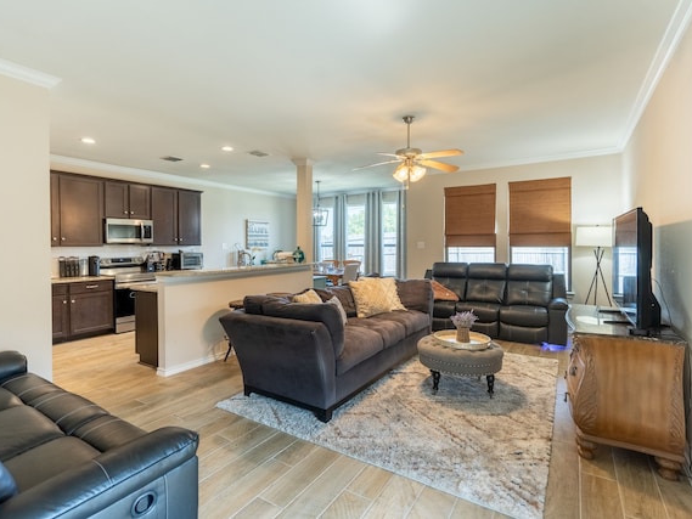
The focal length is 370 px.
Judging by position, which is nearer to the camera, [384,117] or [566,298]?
[384,117]

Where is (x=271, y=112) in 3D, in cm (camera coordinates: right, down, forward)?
(-74, -147, 370)

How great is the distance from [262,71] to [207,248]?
5.29m

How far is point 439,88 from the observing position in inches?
126

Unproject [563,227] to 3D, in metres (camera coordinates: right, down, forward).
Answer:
(3.29, -0.48, 5.77)

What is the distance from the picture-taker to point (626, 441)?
2.24 meters

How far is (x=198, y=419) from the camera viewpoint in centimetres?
279

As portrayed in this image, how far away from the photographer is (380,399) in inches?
125

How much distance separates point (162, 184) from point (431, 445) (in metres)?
6.28

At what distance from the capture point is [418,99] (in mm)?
3416

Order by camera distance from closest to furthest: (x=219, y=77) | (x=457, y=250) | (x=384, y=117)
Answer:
(x=219, y=77)
(x=384, y=117)
(x=457, y=250)

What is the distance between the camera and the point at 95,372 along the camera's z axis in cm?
382

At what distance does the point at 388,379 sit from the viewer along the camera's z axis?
3.62 metres

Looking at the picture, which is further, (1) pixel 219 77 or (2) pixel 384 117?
(2) pixel 384 117

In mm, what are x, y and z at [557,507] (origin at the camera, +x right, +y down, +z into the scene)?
(1059, 1245, 1909)

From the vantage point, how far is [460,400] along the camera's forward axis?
3.16 metres

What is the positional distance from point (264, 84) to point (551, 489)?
3382mm

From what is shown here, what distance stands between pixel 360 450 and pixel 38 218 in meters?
2.95

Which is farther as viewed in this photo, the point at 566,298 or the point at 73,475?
the point at 566,298

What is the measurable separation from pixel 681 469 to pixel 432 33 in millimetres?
2946

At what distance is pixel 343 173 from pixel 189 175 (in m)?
2.89

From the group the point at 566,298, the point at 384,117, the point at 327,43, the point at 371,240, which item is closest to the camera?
the point at 327,43

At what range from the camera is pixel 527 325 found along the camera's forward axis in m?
4.91
